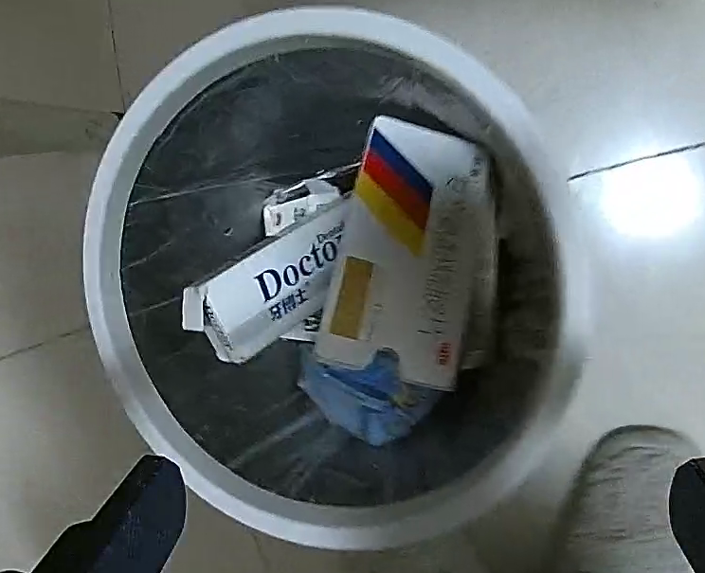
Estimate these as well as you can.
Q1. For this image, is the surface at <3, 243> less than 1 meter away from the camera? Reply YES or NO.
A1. YES

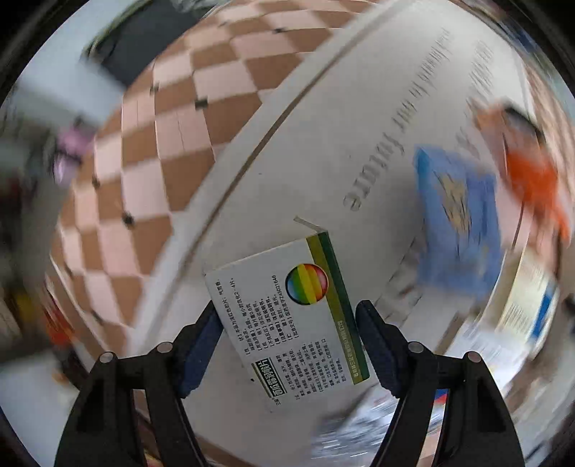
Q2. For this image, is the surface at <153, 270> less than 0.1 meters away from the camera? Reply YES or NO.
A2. NO

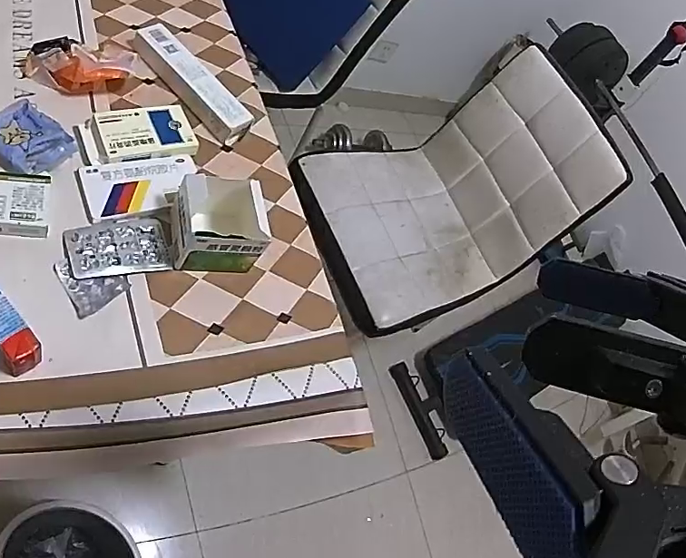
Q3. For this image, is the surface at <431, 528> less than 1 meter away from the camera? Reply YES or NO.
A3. NO

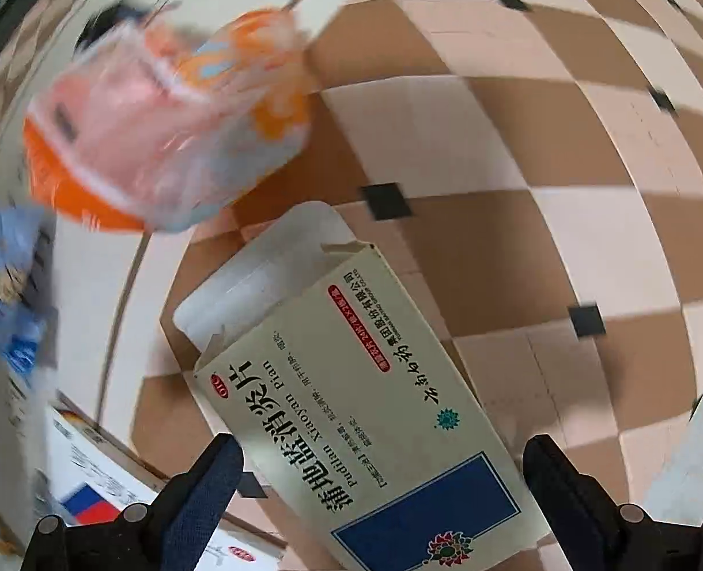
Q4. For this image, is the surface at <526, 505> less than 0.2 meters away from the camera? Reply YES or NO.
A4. YES

